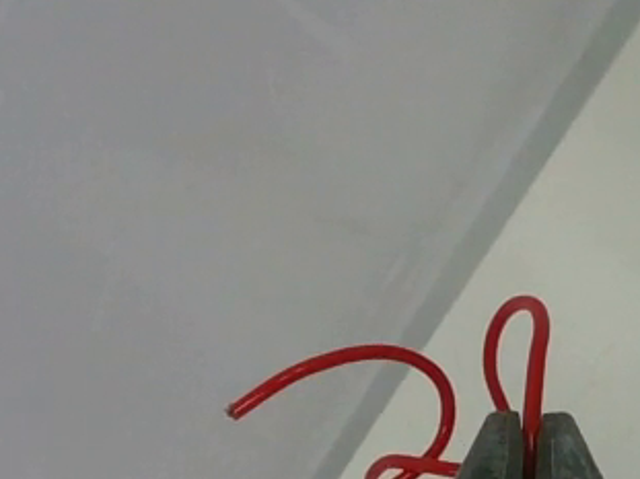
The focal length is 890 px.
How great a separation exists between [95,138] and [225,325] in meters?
0.113

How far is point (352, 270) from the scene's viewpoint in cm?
44.8

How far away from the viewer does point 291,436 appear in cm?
48.9

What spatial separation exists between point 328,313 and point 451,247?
0.238 ft

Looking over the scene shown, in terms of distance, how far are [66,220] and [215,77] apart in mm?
77

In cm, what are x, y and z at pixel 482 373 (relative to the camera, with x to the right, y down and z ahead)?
(8.0, 6.6, 43.3)

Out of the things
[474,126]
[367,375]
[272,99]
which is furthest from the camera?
[367,375]

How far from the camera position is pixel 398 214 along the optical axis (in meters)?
0.443

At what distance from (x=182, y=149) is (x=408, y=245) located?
0.438ft

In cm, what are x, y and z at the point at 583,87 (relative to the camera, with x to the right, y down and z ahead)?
(13.0, -7.7, 43.4)

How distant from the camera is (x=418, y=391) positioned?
0.461 meters

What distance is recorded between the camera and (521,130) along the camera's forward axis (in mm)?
451

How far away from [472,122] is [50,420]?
230 millimetres

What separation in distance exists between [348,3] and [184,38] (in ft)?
0.224

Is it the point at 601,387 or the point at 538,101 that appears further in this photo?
the point at 538,101

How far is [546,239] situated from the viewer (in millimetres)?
425

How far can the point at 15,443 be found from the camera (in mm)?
404

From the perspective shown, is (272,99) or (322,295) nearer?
(272,99)

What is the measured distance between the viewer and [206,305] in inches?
16.40

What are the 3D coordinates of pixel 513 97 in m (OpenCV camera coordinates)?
(0.096, -0.071, 0.442)

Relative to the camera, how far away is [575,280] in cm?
40.8

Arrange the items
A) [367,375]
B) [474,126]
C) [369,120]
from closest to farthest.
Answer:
[369,120] → [474,126] → [367,375]

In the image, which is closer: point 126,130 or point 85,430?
point 126,130
